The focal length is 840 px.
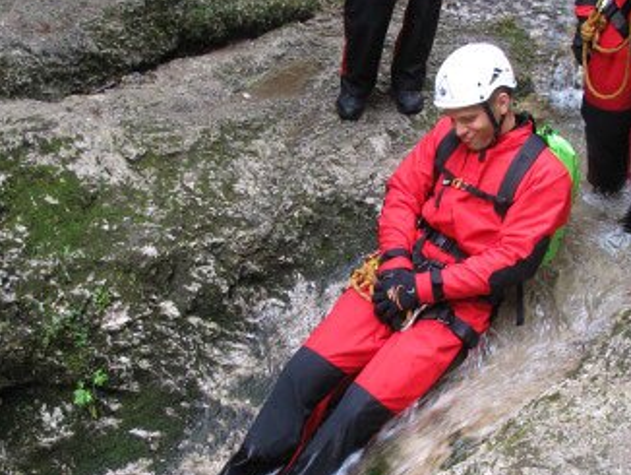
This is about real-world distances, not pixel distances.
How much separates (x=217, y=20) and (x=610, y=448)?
4682 mm

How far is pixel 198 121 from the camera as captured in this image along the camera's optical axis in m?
5.60

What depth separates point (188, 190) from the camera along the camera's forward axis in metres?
5.10

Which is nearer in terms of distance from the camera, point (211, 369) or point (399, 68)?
point (211, 369)

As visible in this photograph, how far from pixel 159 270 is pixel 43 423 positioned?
3.50 ft

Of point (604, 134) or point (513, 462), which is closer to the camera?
point (513, 462)

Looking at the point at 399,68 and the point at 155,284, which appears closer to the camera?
the point at 155,284

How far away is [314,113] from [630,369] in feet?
9.80

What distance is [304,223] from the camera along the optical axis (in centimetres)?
521

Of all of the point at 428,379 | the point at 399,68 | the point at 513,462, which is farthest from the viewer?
the point at 399,68

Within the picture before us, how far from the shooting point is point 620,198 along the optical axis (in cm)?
514

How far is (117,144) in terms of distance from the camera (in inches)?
205

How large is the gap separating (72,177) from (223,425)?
168cm

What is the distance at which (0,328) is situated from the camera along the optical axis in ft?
14.3

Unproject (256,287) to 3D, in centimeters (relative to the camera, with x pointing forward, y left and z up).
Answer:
(507, 36, -31)

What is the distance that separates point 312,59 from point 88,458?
3412mm

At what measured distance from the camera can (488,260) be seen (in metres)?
3.94

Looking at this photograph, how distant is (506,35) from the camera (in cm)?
687

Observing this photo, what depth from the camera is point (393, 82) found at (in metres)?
5.92

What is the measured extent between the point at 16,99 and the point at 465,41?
337 cm

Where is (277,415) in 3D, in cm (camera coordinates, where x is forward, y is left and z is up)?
(396, 18, -85)

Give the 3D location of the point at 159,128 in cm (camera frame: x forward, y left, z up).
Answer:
(544, 99, 68)

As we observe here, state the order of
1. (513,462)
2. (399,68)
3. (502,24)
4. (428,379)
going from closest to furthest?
(513,462) → (428,379) → (399,68) → (502,24)
